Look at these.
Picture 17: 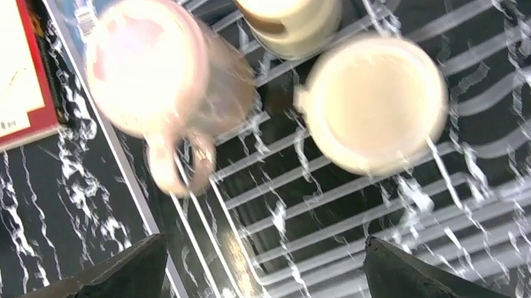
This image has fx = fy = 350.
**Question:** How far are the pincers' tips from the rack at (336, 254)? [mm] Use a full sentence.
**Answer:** The separation between the fingertips and the rack at (336, 254) measures 197 mm.

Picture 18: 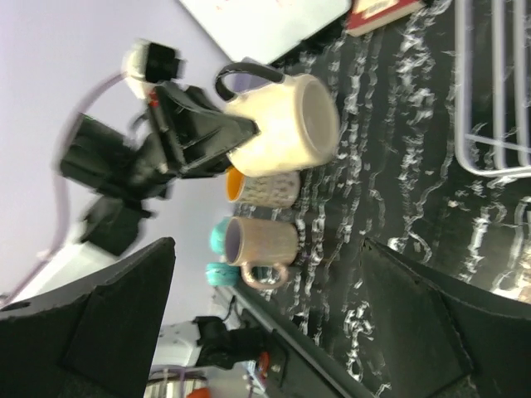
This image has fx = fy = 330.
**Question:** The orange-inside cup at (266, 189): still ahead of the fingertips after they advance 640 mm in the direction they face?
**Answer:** no

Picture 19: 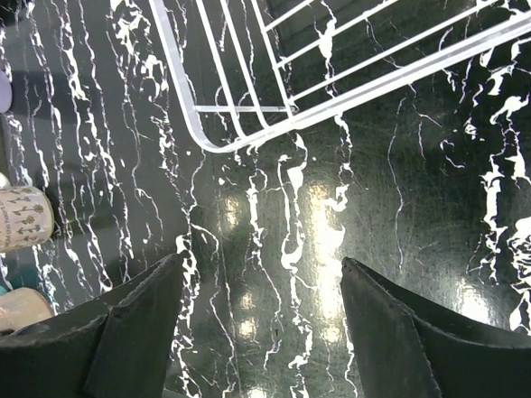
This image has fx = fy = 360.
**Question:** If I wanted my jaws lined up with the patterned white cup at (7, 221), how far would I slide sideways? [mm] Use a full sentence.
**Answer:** The TCP must translate sideways to align with the patterned white cup at (7, 221), by 325 mm to the left.

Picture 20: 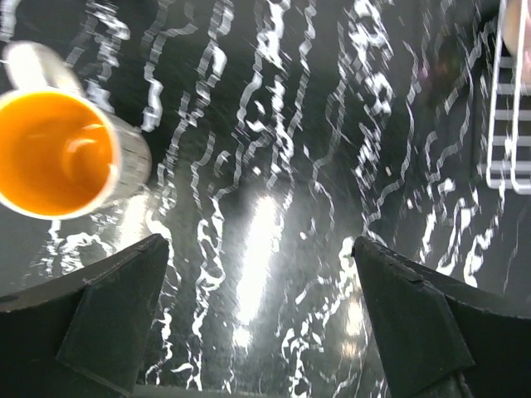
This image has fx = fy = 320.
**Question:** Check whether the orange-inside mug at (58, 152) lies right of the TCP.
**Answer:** no

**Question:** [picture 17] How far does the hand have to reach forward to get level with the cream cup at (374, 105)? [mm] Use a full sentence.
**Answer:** Along the tool axis, the cream cup at (374, 105) sits beyond the tool tip by 96 mm.

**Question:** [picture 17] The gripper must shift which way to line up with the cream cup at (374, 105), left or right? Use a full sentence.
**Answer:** Aligning the TCP with the cream cup at (374, 105) requires a shift to the right.

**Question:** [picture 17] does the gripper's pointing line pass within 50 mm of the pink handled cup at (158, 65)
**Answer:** no

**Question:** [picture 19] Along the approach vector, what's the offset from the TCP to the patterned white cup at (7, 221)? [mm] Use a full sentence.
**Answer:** Moving straight along its axis, the tool tip reaches the level of the patterned white cup at (7, 221) after 207 mm.

